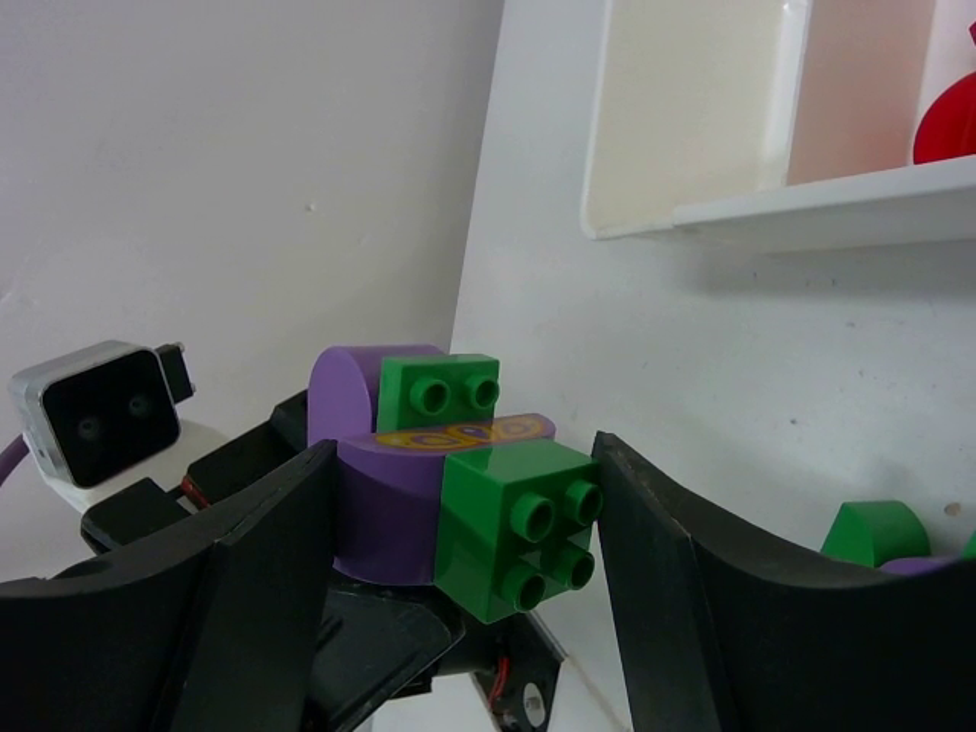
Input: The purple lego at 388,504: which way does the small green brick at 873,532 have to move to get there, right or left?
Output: left
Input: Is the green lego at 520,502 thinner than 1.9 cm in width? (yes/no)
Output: no
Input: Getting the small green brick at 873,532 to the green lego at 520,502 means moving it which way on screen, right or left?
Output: left
